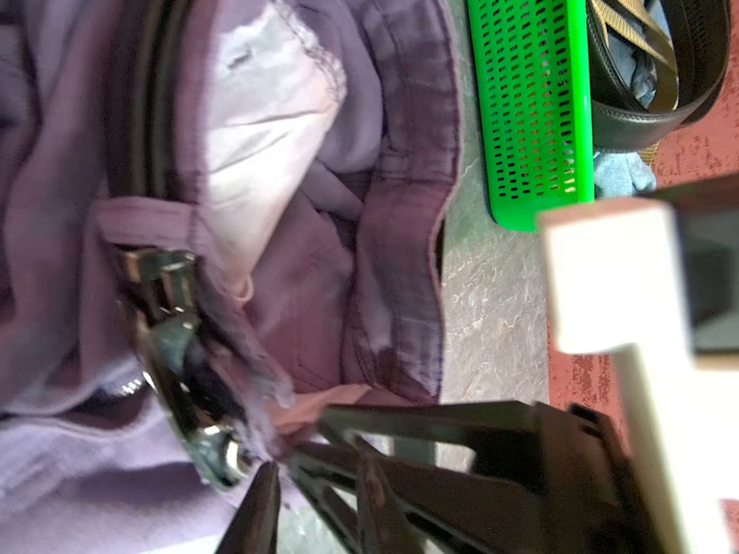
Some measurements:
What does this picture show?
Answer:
It shows a black gripper at the edge of a purple garment fitted with a buckled belt, with a green basket and a coiled black belt nearby.
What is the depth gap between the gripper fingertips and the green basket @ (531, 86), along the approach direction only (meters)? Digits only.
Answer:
0.273
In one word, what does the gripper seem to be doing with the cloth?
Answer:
Grasping
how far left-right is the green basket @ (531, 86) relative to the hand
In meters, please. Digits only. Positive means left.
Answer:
-0.184
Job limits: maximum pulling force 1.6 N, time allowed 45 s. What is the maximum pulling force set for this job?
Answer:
1.6 N
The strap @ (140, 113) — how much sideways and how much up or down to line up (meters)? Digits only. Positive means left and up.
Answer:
(+0.050, +0.085)
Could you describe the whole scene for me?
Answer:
A black gripper reaches in from the bottom toward a purple garment with a dark belt and shiny metal buckle threaded through it. A bright green perforated basket sits on a grey surface at the top, next to a coiled black belt and some light blue fabric. Part of a white object and a reddish surface show on the right.
